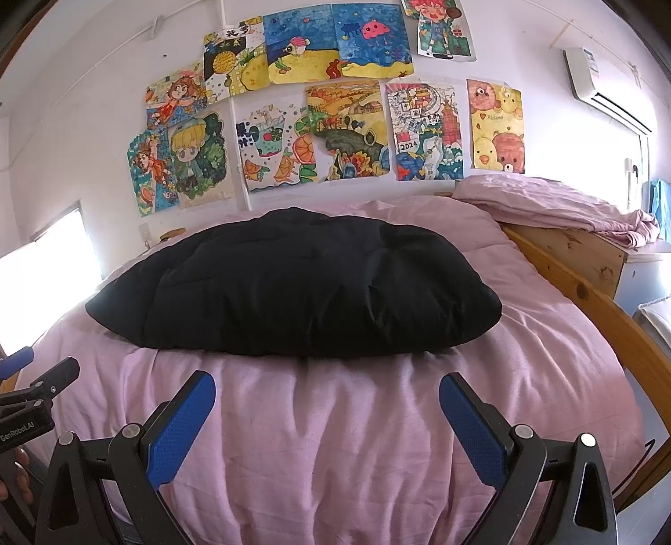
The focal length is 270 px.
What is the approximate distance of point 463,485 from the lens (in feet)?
0.438

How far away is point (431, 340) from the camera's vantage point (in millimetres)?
213

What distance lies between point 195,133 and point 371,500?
3.680ft

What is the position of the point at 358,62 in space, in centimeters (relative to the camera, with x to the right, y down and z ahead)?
(8.2, -72.5, 71.6)

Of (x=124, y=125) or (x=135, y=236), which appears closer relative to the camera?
(x=124, y=125)

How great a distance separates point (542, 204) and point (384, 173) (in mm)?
573

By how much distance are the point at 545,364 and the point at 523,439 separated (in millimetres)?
196

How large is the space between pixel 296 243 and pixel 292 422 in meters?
0.172

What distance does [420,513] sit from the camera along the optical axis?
12.6cm

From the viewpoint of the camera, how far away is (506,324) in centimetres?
24.5

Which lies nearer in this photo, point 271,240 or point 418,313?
point 418,313

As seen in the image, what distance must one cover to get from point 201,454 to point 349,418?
13.0 cm

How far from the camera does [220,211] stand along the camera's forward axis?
96.3 centimetres

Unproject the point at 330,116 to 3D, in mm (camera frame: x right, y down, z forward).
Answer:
(-15, -539, 817)

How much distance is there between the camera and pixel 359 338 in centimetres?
22.2

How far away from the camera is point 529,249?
433 mm

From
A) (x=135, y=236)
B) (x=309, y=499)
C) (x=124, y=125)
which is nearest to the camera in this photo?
(x=309, y=499)

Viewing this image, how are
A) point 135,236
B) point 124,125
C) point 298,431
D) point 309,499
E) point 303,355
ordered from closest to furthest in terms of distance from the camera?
point 309,499 < point 298,431 < point 303,355 < point 124,125 < point 135,236

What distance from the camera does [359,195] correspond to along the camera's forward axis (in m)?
0.936

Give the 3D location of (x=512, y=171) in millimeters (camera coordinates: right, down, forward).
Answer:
(701, -416, 853)

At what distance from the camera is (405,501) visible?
133mm

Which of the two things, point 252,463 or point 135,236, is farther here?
point 135,236

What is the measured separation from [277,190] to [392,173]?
41.5 centimetres
